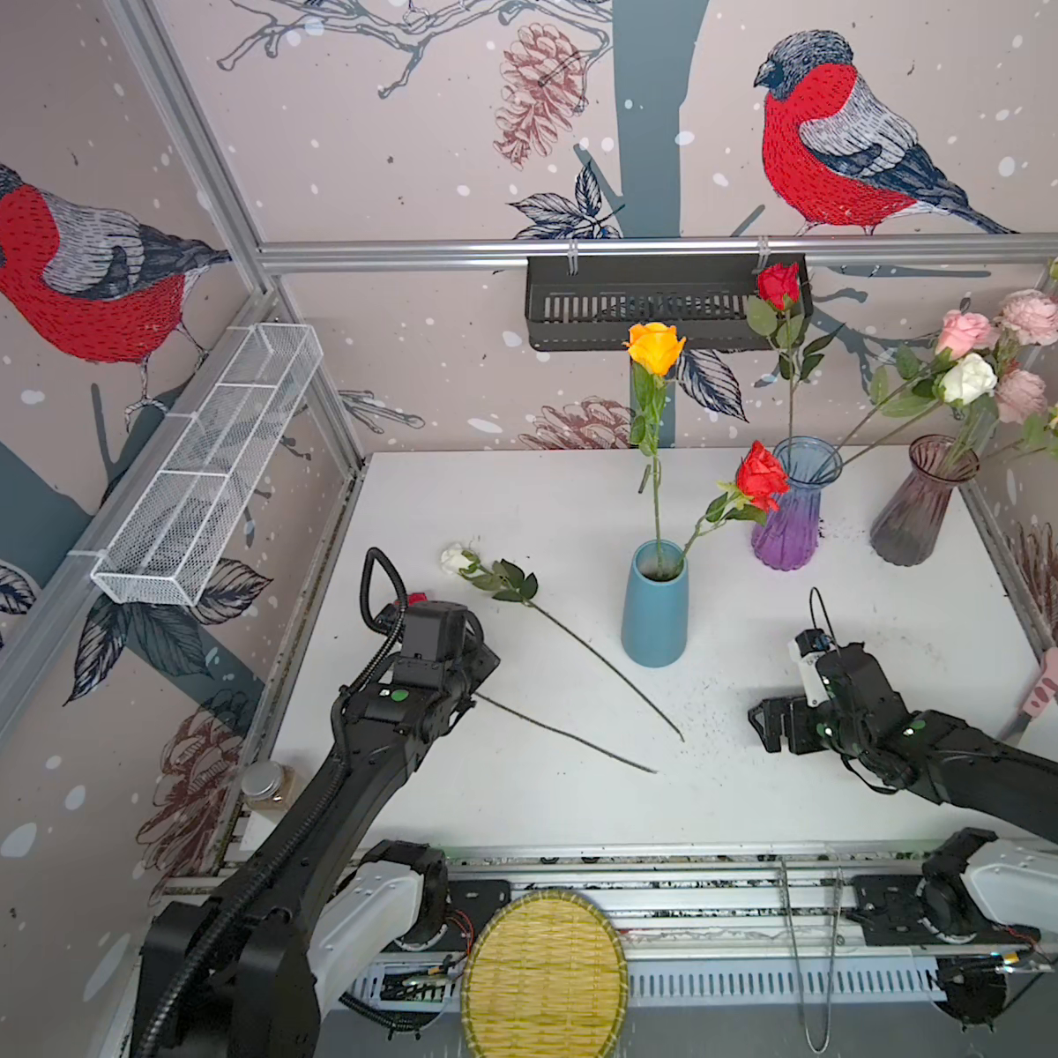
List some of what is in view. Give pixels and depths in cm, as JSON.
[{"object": "pink rose flower", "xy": [961, 334], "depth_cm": 77.5}, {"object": "orange rose flower", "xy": [651, 347], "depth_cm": 73.3}, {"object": "pink carnation flower stem", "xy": [1020, 395], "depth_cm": 86.3}, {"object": "smoky pink glass vase", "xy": [907, 524], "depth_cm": 101.4}, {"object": "dark red rose flower", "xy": [775, 311], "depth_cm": 86.9}, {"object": "teal ceramic vase", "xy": [654, 635], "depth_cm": 94.4}]
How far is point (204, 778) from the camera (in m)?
0.849
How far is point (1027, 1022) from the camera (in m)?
0.682
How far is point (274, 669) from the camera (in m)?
1.014
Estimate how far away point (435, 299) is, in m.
1.043
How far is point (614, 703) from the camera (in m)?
0.923
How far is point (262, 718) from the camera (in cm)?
96.4
